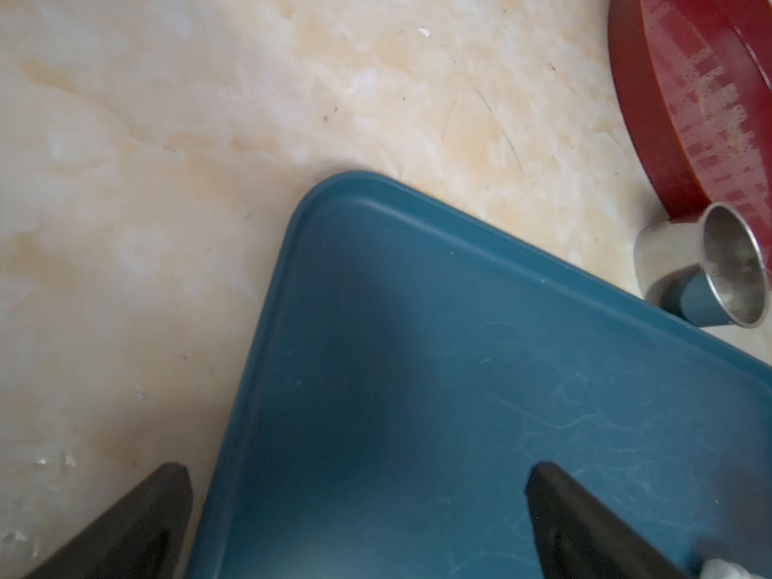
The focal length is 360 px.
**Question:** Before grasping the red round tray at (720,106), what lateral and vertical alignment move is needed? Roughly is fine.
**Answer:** Right: 33 centimeters; up: 7 centimeters.

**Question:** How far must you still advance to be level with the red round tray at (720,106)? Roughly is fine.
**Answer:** ~29 centimeters.

